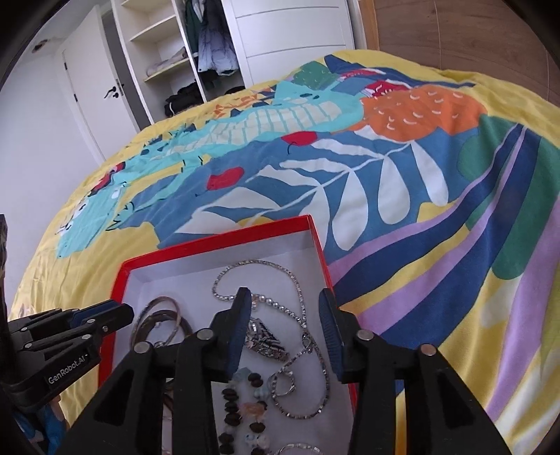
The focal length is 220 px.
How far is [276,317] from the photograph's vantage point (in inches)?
6.04

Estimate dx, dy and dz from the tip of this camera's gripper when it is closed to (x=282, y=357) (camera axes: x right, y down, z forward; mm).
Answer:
(-3, 44, 3)

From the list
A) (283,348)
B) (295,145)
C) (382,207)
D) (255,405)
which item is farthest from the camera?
(295,145)

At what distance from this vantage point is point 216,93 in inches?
49.56

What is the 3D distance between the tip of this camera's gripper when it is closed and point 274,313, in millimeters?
34

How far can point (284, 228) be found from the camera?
0.553ft

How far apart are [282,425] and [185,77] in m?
1.93

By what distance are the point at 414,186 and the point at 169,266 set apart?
0.862 feet

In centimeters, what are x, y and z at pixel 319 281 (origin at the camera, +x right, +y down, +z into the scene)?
(2.6, 3.3, 16.1)

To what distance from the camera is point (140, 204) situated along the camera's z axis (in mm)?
319

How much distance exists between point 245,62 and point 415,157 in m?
1.24

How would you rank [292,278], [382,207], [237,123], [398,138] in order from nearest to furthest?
[292,278], [382,207], [398,138], [237,123]

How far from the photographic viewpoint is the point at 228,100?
0.76 m

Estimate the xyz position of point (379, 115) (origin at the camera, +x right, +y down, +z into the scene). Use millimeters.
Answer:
(164, -216, 306)

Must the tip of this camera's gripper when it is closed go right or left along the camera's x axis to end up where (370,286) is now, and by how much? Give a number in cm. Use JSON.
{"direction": "right", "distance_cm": 5.9}

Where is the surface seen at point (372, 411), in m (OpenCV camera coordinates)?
(0.023, 0.046, 0.040)

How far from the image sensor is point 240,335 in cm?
8.4

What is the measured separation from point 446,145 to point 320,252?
0.23m

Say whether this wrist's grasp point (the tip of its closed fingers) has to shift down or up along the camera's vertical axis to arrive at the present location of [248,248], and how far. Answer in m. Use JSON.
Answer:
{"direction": "up", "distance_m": 0.029}

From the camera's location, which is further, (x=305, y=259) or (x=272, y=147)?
(x=272, y=147)

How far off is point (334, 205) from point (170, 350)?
19.2 cm

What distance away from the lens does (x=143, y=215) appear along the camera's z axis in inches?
11.38

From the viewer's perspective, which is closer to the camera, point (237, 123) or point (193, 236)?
point (193, 236)

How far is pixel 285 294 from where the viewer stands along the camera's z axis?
0.537ft

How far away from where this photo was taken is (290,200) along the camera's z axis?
0.23m

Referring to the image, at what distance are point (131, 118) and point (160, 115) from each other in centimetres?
36.3

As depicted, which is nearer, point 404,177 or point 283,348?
point 283,348
